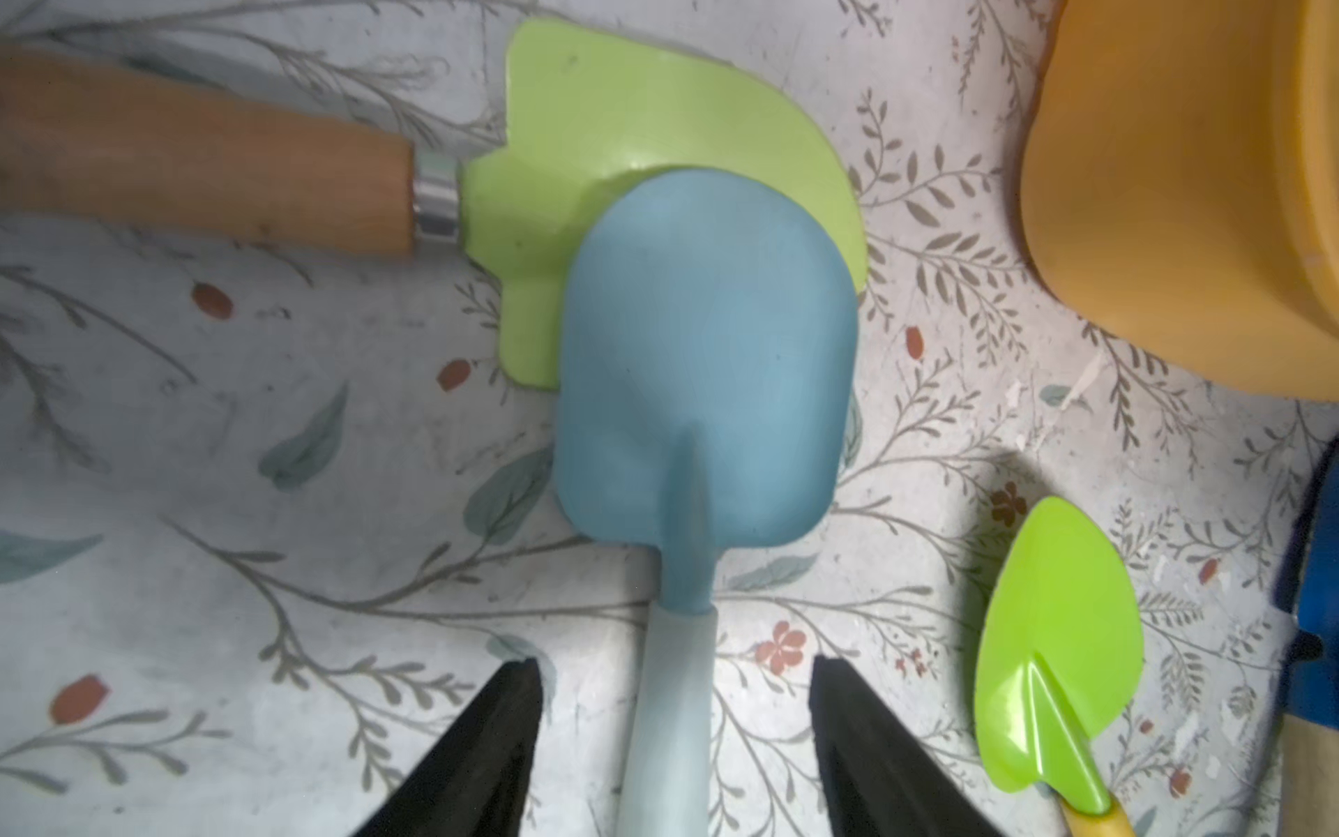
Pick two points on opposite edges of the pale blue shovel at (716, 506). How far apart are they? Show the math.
Physical size ≈ 6.8 cm
Opposite edges: (559, 495), (822, 514)
Size in pixels = sqrt((822 - 559)^2 + (514 - 495)^2) = 264 px
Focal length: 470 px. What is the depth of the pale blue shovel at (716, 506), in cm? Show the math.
Depth = focal length * physical size / size in pixels = 470 * 6.8 / 264 = 12.1 cm
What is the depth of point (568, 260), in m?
0.108
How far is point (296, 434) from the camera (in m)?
0.104
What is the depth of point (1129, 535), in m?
0.165
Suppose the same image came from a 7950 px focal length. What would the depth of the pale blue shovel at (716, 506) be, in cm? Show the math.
Depth = focal length * physical size / size in pixels = 7950 * 6.8 / 264 = 204.8 cm
